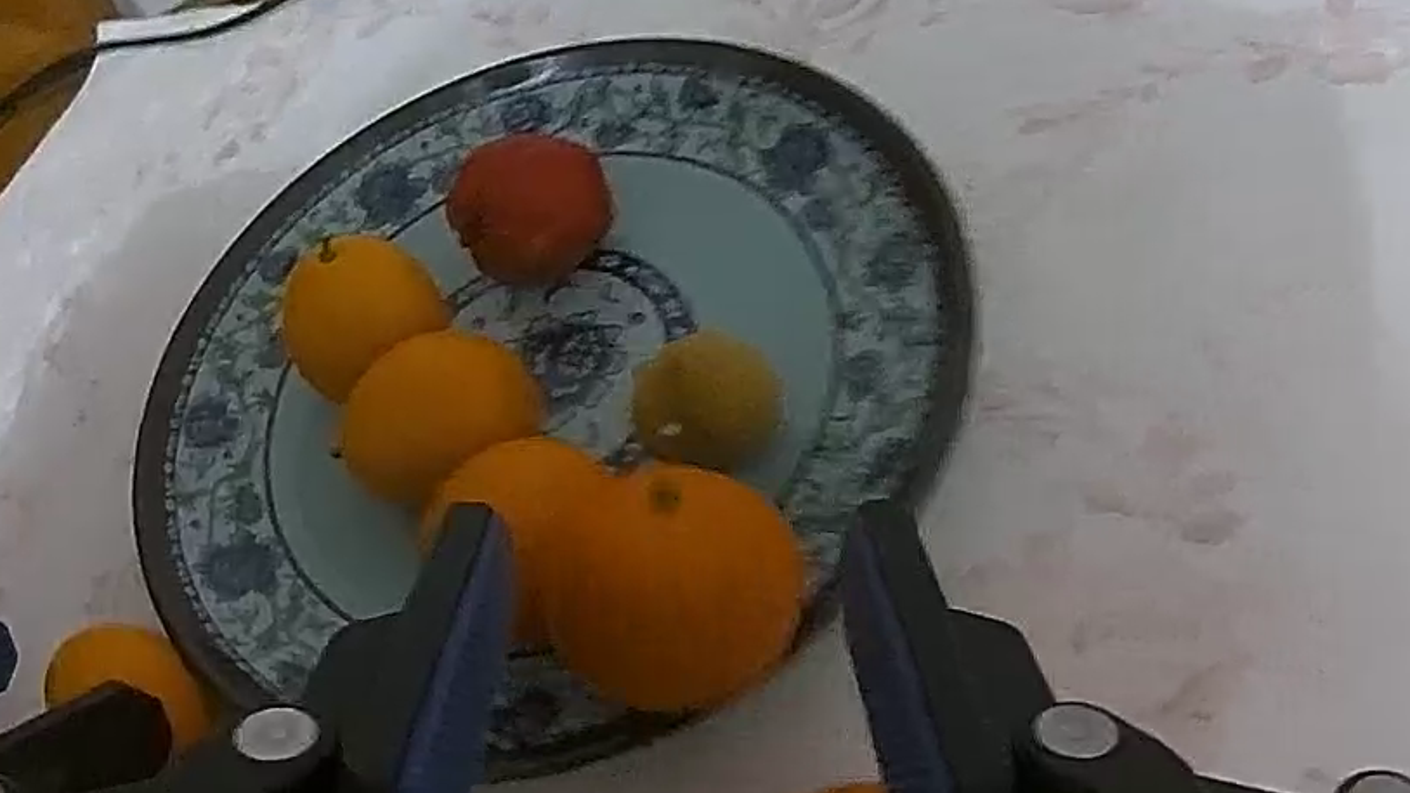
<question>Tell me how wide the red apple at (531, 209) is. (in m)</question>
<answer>My estimate is 0.035 m.</answer>
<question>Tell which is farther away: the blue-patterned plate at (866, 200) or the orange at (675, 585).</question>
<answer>That's the blue-patterned plate.</answer>
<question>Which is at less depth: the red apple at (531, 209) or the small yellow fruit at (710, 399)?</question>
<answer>The small yellow fruit, it seems.</answer>
